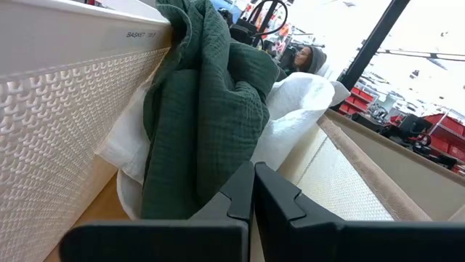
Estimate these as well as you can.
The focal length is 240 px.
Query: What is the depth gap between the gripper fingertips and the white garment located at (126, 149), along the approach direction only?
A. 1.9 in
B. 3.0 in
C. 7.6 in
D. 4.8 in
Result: B
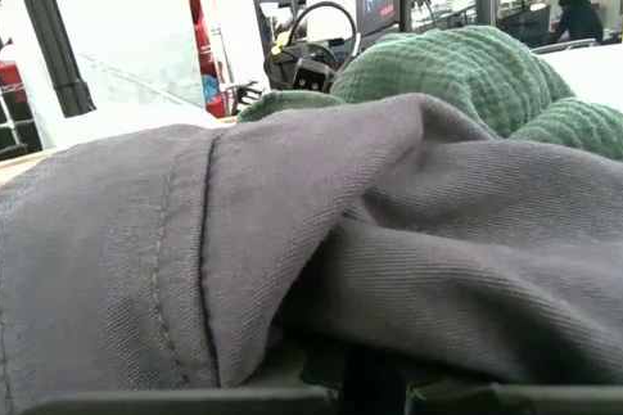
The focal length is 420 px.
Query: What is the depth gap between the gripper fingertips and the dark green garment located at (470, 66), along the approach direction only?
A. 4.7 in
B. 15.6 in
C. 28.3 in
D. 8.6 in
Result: A
